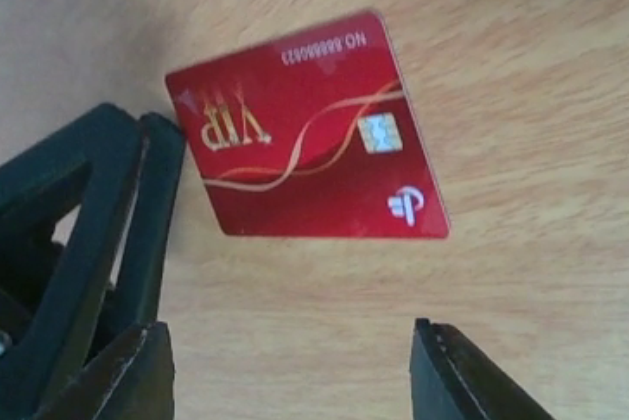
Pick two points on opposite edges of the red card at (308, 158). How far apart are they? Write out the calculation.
Real size ≈ 5.3 cm
Edge pixels: (271, 42), (334, 236)
Size in the image = √((334 − 271)² + (236 − 42)²) = 204 px
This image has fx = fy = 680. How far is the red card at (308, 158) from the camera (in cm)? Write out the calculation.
Distance from the camera = focal length × real size ÷ size in the image = 680 × 5.3 ÷ 204 = 17.7 cm
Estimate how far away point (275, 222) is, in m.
0.195
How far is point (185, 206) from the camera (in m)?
0.226
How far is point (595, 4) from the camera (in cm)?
11.4
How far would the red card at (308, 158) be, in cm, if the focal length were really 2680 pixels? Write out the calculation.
Distance from the camera = focal length × real size ÷ size in the image = 2680 × 5.3 ÷ 204 = 69.6 cm
